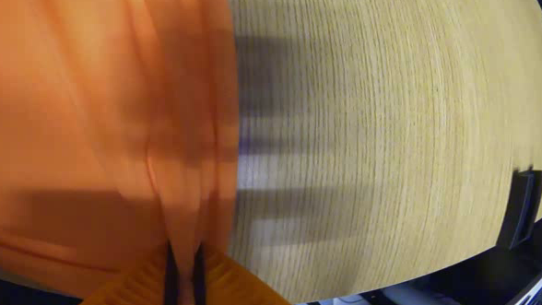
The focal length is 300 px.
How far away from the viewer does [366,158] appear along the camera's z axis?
15.3cm

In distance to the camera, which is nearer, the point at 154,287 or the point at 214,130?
the point at 154,287

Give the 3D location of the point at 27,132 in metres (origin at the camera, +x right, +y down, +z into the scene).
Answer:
(-0.118, -0.009, 0.109)

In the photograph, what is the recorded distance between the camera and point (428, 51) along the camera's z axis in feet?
0.544

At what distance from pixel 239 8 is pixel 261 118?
6.5 centimetres

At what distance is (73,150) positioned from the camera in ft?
0.382

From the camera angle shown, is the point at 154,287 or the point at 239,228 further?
the point at 239,228

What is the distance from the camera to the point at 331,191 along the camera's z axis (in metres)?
0.151

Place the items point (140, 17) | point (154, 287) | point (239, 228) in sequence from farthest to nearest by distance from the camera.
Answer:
point (239, 228), point (140, 17), point (154, 287)

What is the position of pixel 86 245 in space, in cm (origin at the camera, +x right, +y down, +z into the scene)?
(-8.8, 5.7, 12.2)

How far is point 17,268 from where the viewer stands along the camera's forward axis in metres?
0.113

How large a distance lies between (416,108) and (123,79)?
160mm

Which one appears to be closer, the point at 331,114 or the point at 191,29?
the point at 191,29

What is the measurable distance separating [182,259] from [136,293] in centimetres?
3.2

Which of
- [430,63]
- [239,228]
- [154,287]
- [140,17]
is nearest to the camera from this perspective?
[154,287]

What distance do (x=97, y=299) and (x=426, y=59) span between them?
0.219m

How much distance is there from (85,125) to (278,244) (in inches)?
4.55

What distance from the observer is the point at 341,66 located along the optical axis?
5.85 inches

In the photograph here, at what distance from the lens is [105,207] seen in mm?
122

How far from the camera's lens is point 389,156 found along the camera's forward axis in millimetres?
157

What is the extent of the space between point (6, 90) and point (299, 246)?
179 millimetres

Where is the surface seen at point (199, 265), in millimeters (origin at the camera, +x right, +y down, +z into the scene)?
(-26, 54, 113)

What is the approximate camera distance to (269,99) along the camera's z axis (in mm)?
141
